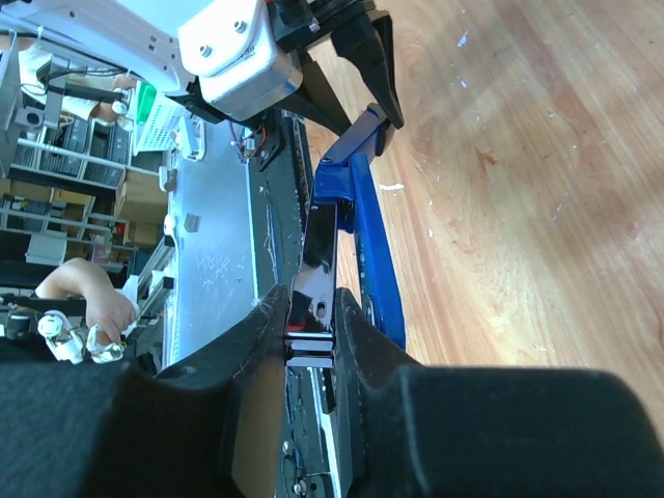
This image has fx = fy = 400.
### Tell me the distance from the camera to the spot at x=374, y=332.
approx. 10.1 centimetres

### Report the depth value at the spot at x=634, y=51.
approx. 23.2 centimetres

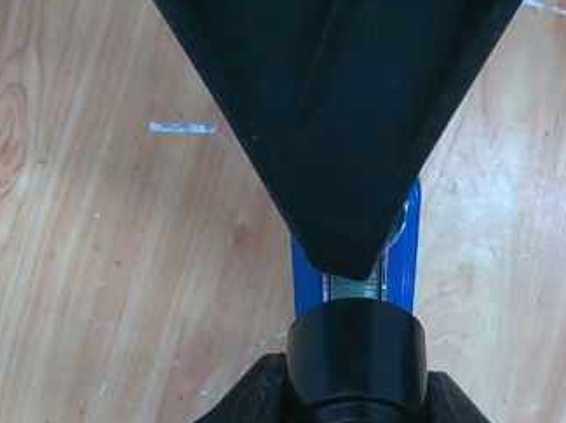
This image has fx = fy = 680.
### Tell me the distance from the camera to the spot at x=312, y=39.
approx. 11.2 centimetres

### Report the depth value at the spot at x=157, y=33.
approx. 28.4 centimetres

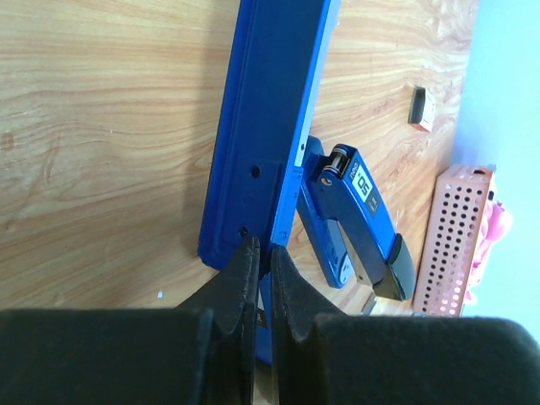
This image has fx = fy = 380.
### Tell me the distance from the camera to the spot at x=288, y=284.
approx. 9.8 centimetres

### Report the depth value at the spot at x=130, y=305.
approx. 13.3 centimetres

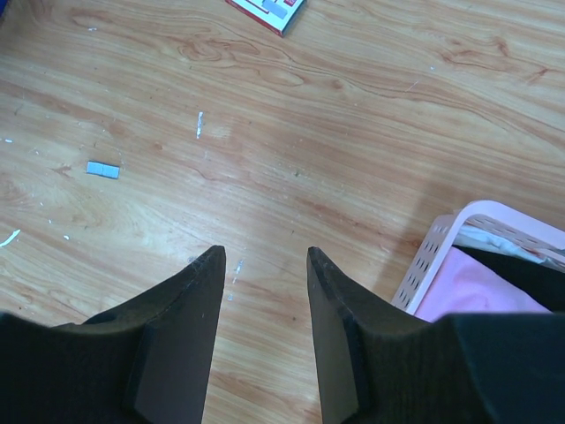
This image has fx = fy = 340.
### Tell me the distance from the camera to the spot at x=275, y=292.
approx. 32.7 centimetres

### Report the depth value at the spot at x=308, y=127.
approx. 31.9 centimetres

